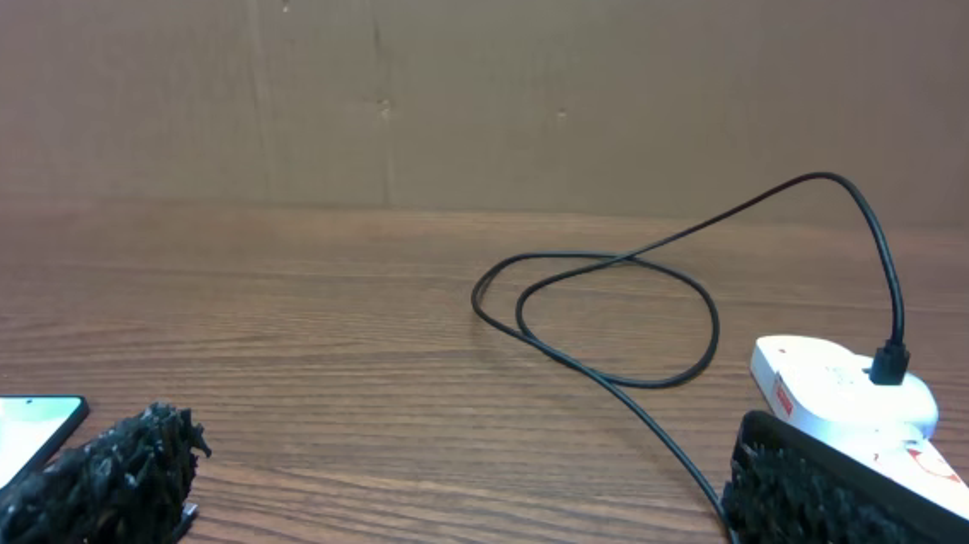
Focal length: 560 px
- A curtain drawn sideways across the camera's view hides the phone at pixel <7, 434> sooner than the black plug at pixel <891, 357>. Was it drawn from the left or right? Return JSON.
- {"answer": "left"}
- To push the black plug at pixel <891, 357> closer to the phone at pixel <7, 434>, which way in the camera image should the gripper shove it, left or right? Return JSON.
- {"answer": "left"}
